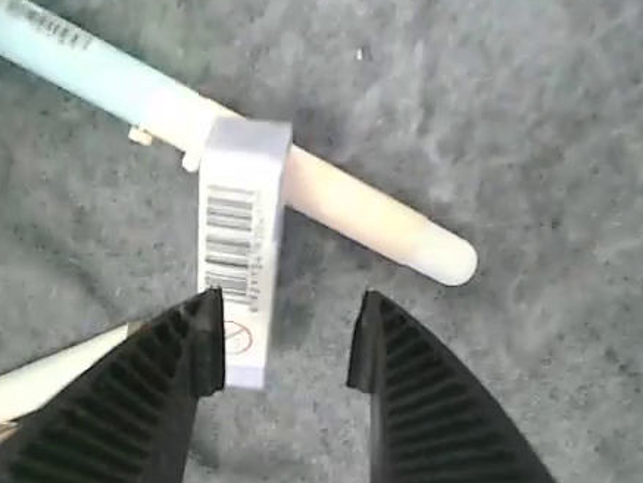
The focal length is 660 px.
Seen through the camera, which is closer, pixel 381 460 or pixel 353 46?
pixel 381 460

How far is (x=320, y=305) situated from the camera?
16.1 cm

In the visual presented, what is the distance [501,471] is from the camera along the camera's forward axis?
9.0 centimetres

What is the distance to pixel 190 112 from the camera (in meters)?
0.136

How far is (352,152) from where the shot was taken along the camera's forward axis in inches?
5.85

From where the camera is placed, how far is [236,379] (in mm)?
157

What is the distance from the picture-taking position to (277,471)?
0.176 meters

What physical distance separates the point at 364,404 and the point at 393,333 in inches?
2.21

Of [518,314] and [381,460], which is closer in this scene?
[381,460]

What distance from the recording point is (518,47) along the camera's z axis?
144 mm

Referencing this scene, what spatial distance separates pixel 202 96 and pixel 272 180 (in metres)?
0.029

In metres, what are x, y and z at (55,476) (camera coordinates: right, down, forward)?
(-0.034, 0.030, 0.084)

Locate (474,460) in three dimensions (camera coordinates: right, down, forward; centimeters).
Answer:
(2.0, 2.9, 9.2)

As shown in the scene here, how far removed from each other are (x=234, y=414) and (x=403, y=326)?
6.6cm

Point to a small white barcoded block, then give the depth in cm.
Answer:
[244, 248], 13.5 cm

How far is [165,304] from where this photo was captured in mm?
157

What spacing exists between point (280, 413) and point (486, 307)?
58mm
